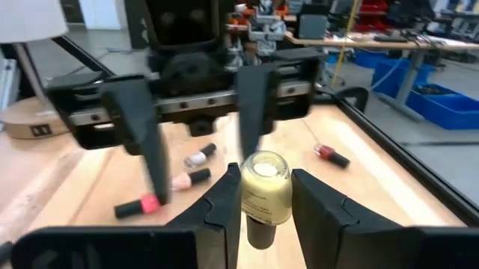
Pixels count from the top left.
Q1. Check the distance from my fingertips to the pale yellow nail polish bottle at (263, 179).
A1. 16mm.

